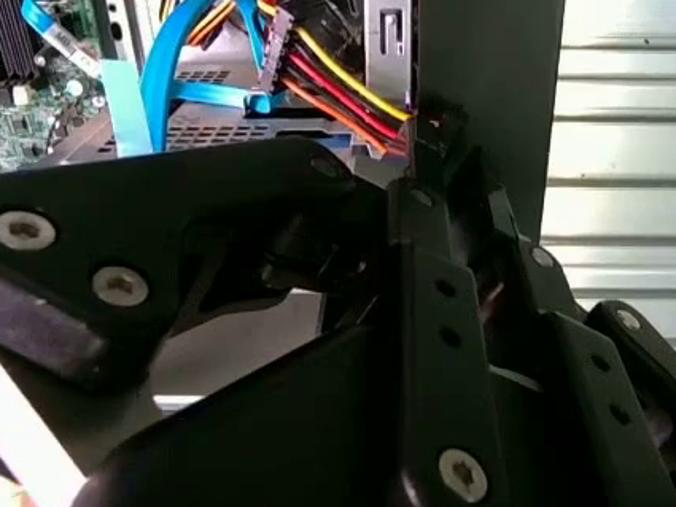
The surface at <209, 305> has a depth from the camera of 4.1 inches.
As far as I can tell, the small black power connector seen at <436, 129> is 6.2 inches from the camera.
Of the surface at <320, 65> and the surface at <199, 218>, the more distant from the viewpoint is the surface at <320, 65>.
Looking through the camera, the surface at <562, 321> is about 3.9 inches away.
The surface at <425, 350> has a depth from the camera of 3.2 inches.
